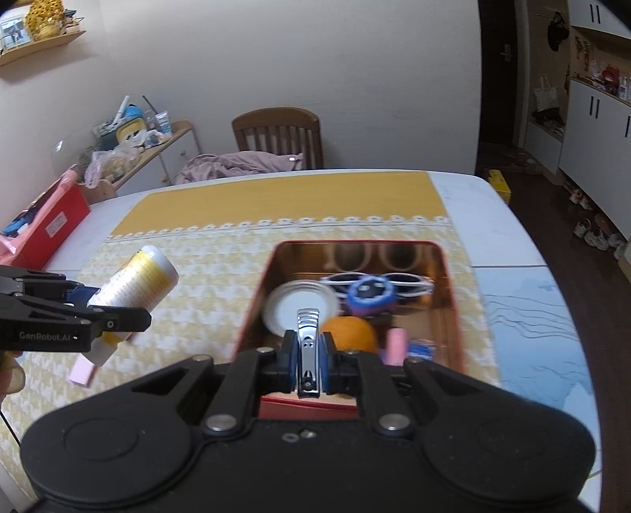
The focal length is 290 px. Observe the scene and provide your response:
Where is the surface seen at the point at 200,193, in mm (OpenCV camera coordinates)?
(-240, -168, 603)

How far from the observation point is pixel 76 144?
0.79m

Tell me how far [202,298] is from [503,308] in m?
0.38

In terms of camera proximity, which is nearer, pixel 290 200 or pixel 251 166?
pixel 290 200

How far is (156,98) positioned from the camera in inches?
42.04

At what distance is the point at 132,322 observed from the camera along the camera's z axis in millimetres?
184

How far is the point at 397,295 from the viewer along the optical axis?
297 millimetres

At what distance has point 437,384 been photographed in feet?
0.24

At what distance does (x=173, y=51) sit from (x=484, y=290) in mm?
1405

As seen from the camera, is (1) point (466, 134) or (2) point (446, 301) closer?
(2) point (446, 301)

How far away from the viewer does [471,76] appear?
872mm

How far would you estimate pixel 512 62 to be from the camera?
1.72 meters

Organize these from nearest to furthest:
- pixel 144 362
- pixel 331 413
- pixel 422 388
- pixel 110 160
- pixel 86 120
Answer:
pixel 422 388, pixel 331 413, pixel 144 362, pixel 110 160, pixel 86 120

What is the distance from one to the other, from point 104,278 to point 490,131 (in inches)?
123.93

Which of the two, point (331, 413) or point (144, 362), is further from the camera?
point (144, 362)

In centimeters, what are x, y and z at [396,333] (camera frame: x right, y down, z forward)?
(7.7, 5.6, 24.8)

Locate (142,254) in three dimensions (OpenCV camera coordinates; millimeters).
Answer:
(-134, -12, 208)

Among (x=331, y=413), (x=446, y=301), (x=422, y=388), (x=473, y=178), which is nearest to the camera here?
(x=422, y=388)

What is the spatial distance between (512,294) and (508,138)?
9.794ft

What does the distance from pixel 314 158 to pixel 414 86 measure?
20.76 inches

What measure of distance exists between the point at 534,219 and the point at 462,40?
1.27m

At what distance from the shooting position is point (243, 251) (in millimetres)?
428

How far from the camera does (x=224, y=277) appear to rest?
39.5cm
